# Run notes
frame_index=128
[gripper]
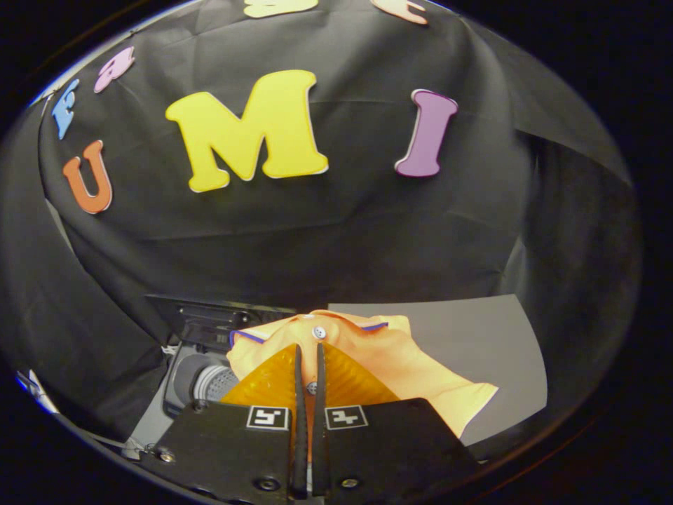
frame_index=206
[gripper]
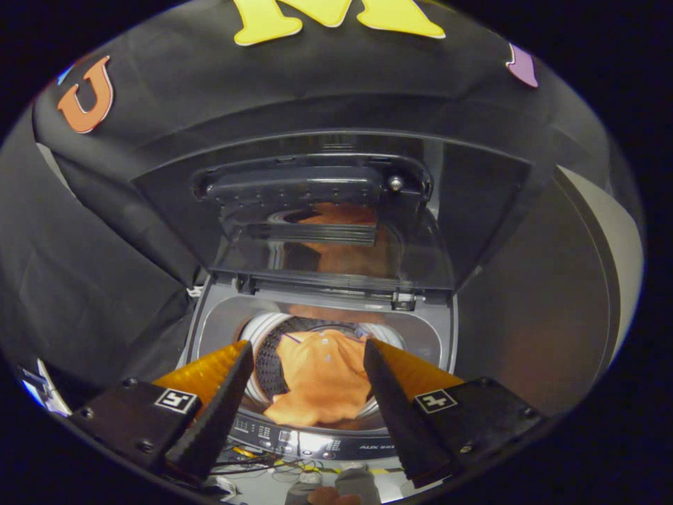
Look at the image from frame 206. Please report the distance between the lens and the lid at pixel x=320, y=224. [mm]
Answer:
194 mm
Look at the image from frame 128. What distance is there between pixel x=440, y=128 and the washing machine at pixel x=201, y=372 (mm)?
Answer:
1005 mm
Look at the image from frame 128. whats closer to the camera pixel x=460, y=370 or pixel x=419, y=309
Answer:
pixel x=460, y=370
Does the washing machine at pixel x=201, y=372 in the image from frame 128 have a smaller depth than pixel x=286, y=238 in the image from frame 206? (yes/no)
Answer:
no
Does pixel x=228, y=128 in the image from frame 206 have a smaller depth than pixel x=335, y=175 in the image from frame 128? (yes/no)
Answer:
yes
